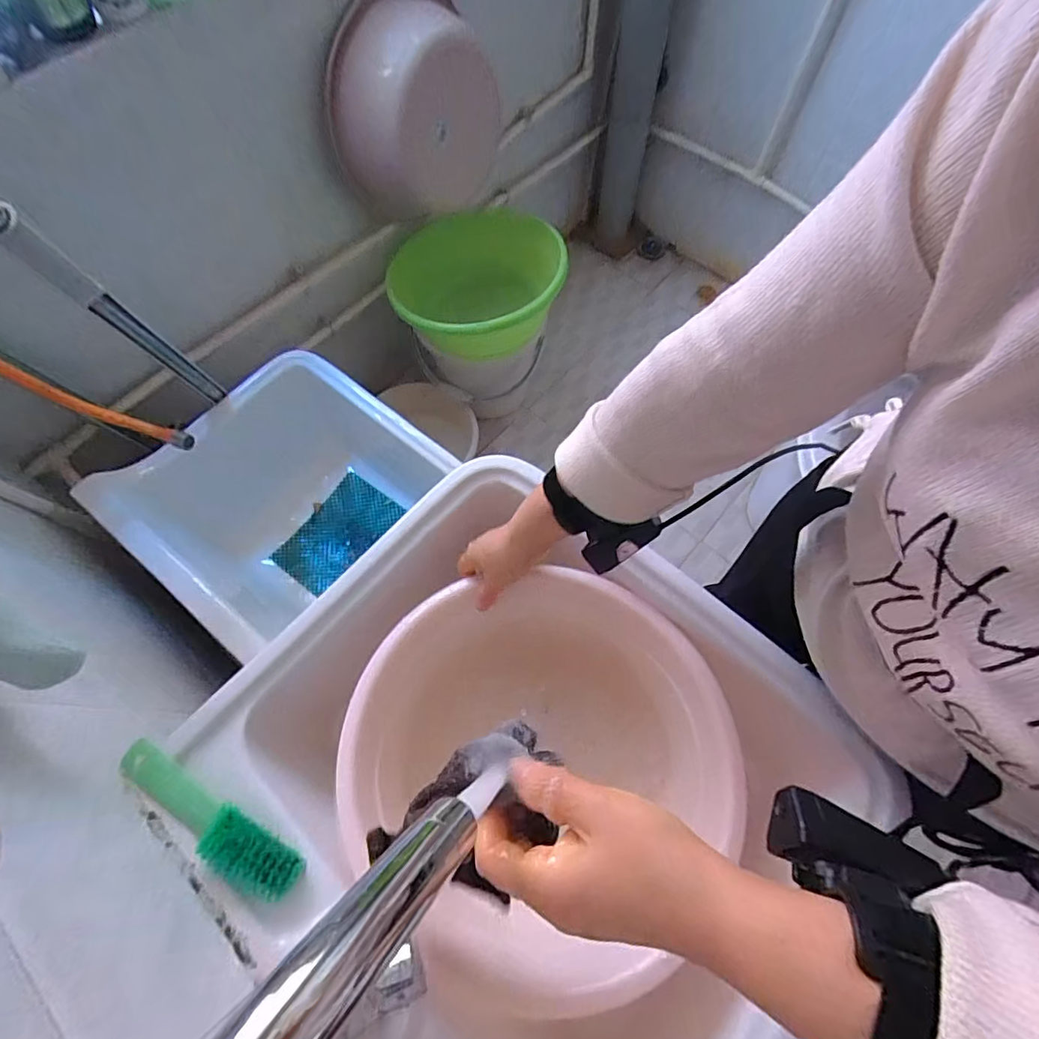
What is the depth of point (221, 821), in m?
0.416
